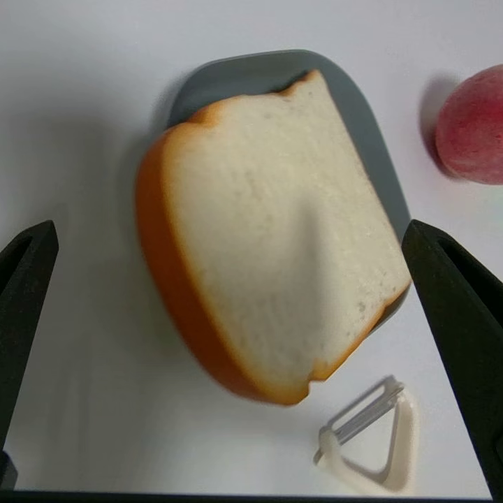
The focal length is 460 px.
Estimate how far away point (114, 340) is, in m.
0.174
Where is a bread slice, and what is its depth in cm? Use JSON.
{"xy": [271, 246], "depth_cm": 17.0}
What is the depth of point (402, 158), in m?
0.309
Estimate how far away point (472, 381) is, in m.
0.093
